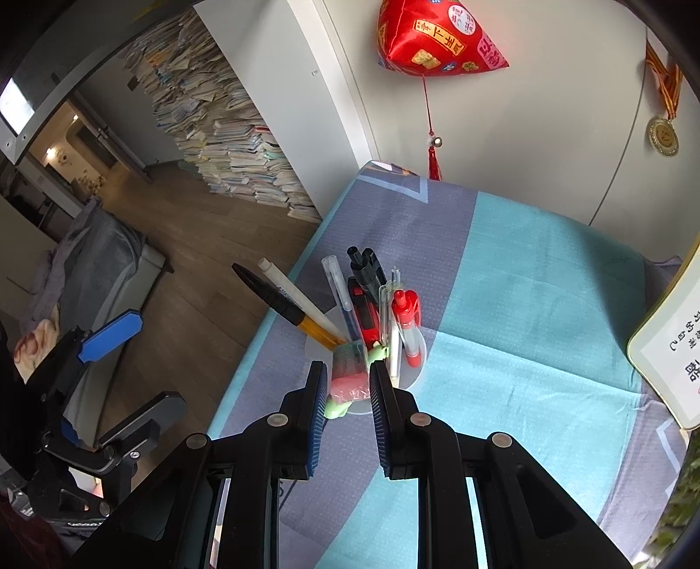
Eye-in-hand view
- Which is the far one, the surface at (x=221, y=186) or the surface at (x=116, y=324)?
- the surface at (x=221, y=186)
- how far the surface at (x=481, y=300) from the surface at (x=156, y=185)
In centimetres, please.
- roughly 293.5 cm
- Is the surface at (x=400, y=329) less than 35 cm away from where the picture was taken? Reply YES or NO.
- YES
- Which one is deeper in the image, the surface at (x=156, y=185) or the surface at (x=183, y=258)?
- the surface at (x=156, y=185)
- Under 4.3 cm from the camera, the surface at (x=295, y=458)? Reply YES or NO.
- NO
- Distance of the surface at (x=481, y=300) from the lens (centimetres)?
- roughly 24.1 cm
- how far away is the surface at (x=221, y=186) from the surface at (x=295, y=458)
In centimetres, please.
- roughly 156.7 cm
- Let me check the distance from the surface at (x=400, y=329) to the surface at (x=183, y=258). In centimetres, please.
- roughly 149.1 cm
